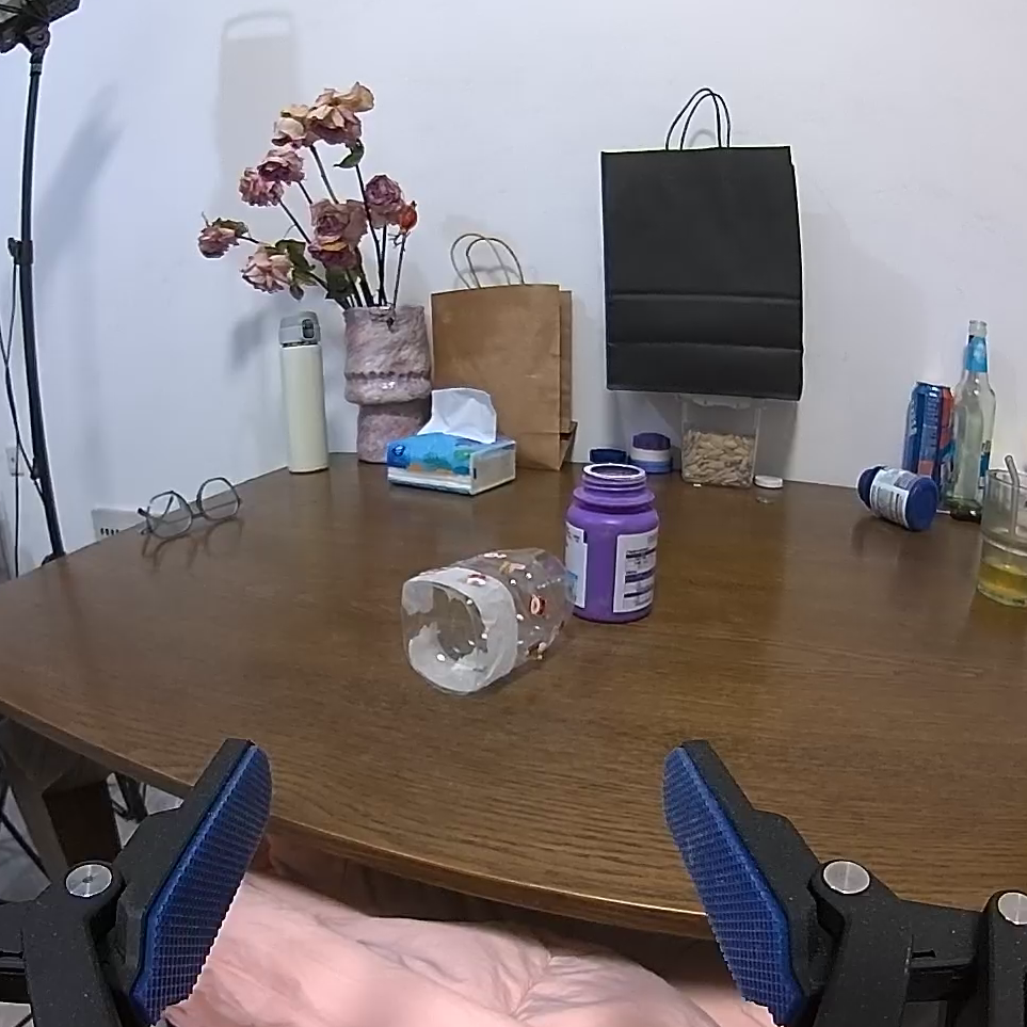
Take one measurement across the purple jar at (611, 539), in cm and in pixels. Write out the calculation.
Real span: about 6.2 cm
Edge pixels: (565, 539), (657, 539)
Span in pixels = 657 - 565 = 92 px
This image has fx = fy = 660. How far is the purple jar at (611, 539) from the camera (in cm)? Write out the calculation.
Depth = focal length * real span / span in pixels = 660 * 6.2 / 92 = 44.5 cm
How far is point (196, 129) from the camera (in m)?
1.022
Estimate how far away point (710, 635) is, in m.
0.425
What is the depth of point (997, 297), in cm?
65.4
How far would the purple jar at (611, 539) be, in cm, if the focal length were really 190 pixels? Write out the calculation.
Depth = focal length * real span / span in pixels = 190 * 6.2 / 92 = 12.8 cm
